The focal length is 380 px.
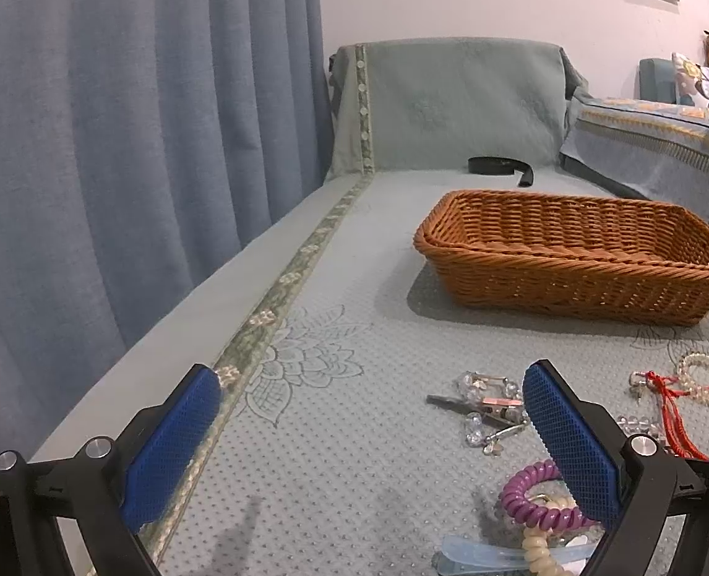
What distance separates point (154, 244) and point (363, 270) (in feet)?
0.965

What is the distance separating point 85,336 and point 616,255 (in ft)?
1.993

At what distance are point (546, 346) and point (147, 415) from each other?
0.255m

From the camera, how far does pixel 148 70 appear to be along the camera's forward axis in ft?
1.289

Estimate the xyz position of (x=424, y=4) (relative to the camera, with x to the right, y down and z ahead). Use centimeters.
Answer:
(24.1, -101.8, 107.3)

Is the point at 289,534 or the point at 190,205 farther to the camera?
the point at 190,205

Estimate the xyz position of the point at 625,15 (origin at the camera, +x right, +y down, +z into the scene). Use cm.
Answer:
(106.2, -105.5, 90.7)

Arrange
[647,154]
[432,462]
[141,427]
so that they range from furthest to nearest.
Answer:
1. [647,154]
2. [432,462]
3. [141,427]

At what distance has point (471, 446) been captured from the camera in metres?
0.184

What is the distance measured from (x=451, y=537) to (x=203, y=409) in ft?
0.394

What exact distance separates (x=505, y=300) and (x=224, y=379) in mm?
226

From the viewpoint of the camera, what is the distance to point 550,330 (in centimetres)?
26.6

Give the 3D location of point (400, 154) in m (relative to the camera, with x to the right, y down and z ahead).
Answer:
(0.142, -0.415, 1.131)

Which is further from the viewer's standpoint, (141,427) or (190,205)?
(190,205)

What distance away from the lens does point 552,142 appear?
1026mm

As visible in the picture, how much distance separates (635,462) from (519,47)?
52.17 inches

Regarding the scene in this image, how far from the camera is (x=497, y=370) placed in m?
0.236

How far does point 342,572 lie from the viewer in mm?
129

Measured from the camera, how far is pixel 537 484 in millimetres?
153

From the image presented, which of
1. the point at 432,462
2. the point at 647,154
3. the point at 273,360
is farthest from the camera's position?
the point at 647,154

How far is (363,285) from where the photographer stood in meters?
0.375

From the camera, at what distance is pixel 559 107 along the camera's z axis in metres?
0.998

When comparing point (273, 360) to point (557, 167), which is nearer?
point (273, 360)
